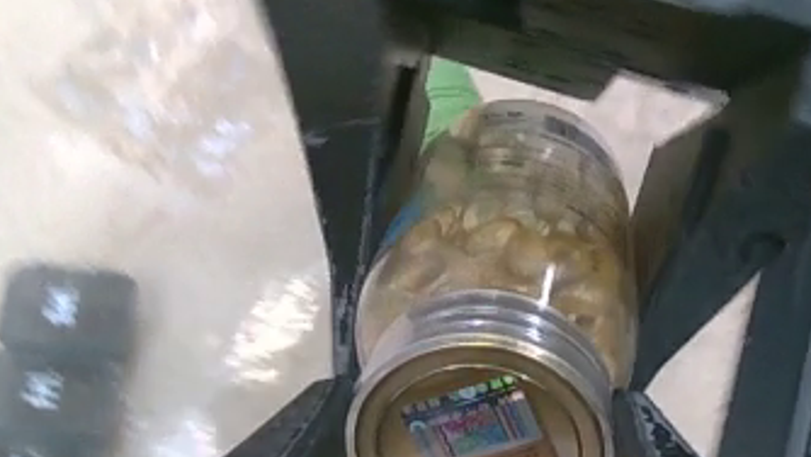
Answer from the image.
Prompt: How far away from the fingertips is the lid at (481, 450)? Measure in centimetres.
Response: 1.1 cm

